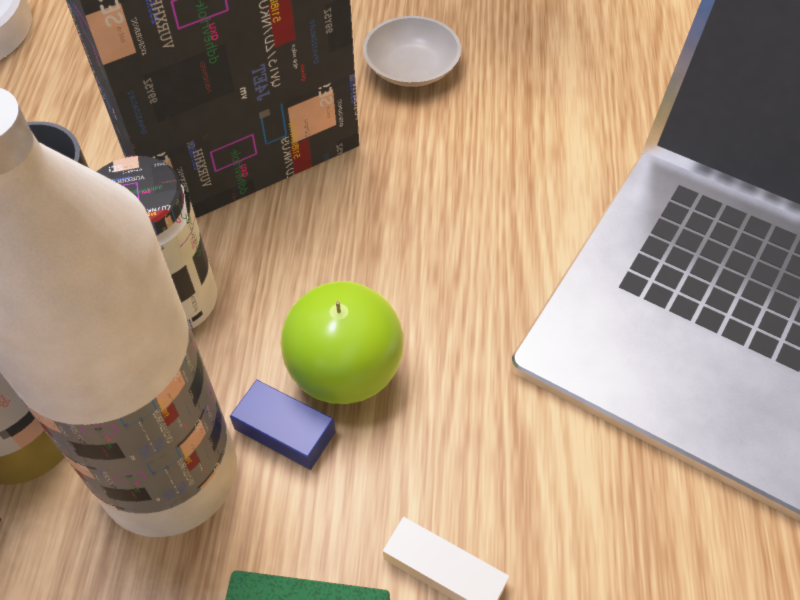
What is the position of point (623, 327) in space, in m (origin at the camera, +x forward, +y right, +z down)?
(0.621, 0.153, 0.019)

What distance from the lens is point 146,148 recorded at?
0.614m

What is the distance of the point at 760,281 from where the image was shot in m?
0.641

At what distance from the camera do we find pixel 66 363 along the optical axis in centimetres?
37.9

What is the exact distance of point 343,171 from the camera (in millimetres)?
718

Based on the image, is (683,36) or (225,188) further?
(683,36)

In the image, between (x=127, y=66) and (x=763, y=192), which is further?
(x=763, y=192)

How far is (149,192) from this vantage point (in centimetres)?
54.7

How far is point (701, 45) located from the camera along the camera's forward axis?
65.0cm

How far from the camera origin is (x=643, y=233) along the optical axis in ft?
2.186

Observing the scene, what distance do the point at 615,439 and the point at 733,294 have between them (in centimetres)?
14.2

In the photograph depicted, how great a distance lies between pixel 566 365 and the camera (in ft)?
1.983

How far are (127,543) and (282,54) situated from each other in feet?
1.094

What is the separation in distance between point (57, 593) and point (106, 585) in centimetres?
2.9

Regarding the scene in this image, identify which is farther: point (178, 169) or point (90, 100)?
point (90, 100)

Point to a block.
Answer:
(443, 564)

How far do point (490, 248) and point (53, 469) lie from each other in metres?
0.338

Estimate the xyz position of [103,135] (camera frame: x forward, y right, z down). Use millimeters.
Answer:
(741, -243, -135)
